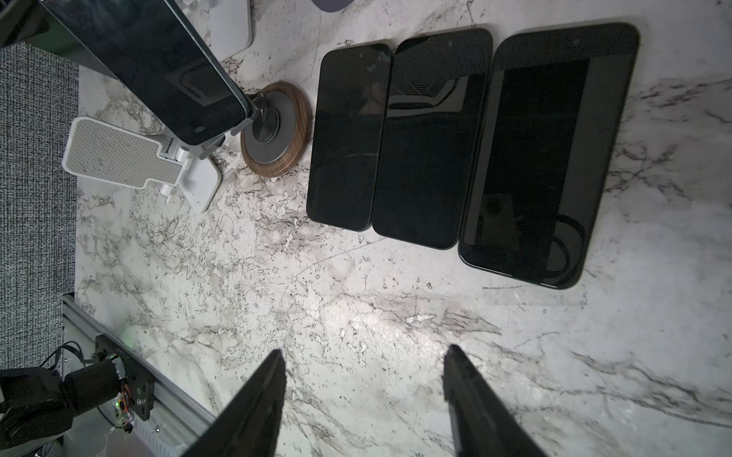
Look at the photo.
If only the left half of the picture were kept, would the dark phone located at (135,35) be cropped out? no
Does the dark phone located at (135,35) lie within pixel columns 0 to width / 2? yes
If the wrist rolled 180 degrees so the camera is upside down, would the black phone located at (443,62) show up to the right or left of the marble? right
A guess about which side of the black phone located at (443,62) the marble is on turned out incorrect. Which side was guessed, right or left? left
